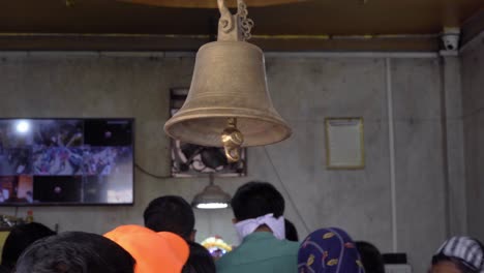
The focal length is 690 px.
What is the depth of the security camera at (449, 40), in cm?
654.3
